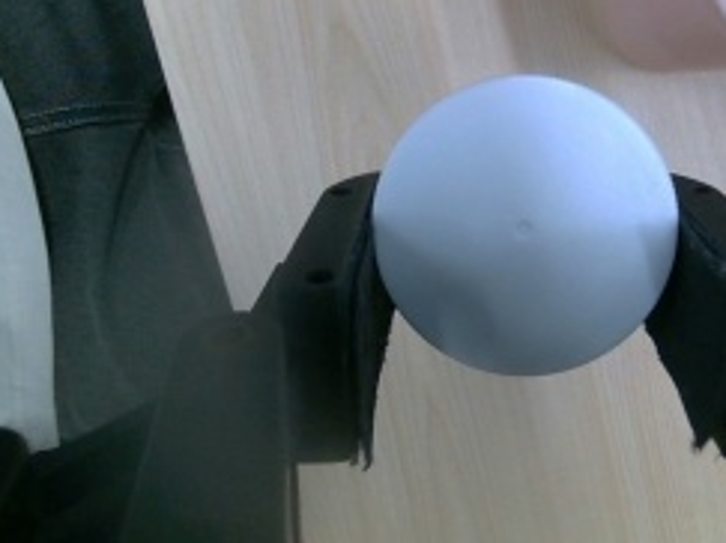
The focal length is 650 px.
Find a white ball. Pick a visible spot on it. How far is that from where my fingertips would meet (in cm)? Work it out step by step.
Where the fingertips would meet: at (507, 222), depth ~ 11.2 cm
White ball: at (524, 198), depth ~ 8.3 cm
Ahead = object depth - fingertip depth = 8.3 - 11.2 = -2.9 cm
Right of the fingertips ~ 0.0 cm
Down from the fingertips ~ -0.5 cm
Total distance = sqrt(ahead**2 + right**2 + down**2) = sqrt((-2.9)**2 + 0.0**2 + (-0.5)**2) = 2.9 cm
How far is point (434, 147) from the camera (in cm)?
8.6
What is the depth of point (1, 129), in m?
0.32
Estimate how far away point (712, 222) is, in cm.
8.5
